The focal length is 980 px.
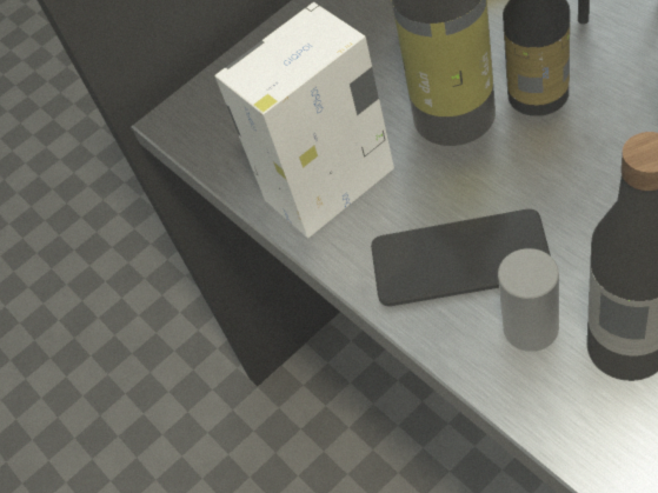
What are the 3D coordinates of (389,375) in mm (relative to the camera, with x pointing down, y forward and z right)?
(193, 1465, 89)

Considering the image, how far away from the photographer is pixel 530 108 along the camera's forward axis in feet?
2.93

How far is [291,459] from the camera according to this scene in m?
1.42

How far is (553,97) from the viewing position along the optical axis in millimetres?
882

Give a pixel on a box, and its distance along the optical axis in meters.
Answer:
[308, 117], 0.775 meters

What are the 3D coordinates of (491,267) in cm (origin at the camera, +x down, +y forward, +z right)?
(1.7, 80.8, 13.3)

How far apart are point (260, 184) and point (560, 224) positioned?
0.860ft

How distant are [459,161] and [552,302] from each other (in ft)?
0.69

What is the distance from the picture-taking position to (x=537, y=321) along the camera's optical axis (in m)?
0.73

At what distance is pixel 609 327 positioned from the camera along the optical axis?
68.9 centimetres

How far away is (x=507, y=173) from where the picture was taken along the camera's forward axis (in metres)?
0.87

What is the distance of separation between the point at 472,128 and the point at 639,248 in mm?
298

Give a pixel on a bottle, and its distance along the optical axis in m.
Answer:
(537, 44), 0.827 m

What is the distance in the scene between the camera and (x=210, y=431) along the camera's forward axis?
1.47 m

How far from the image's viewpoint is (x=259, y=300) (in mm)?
1372
